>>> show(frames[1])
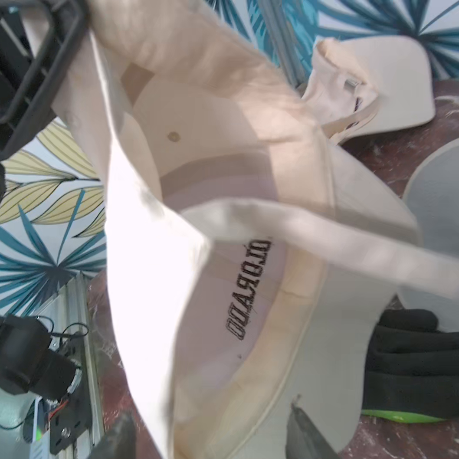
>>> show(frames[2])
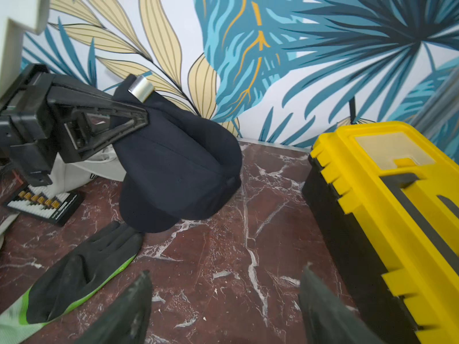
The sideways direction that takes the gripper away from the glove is right.
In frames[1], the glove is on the right.
